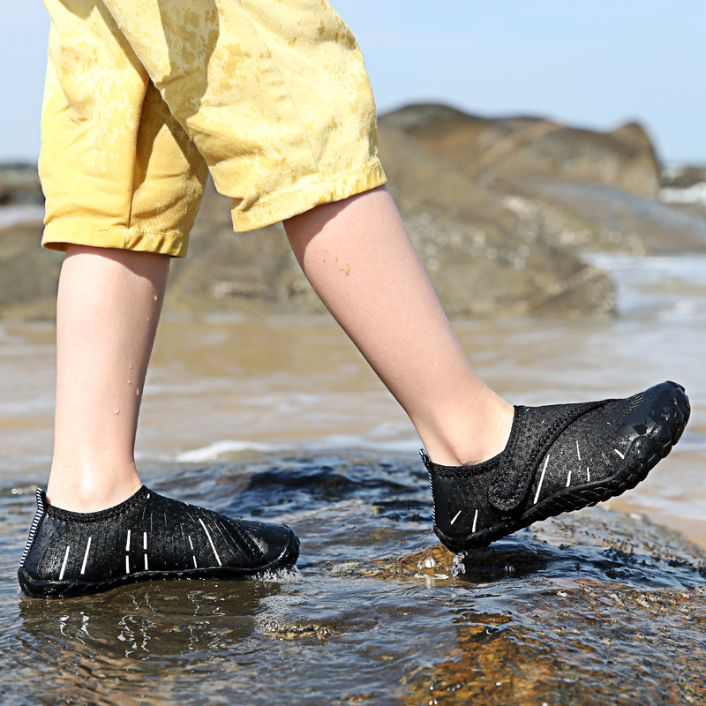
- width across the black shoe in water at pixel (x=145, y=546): 6.9 cm
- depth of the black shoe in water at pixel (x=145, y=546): 100.3 cm
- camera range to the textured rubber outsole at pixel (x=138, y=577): 100.5 cm
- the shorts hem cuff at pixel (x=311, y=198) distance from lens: 93.8 cm
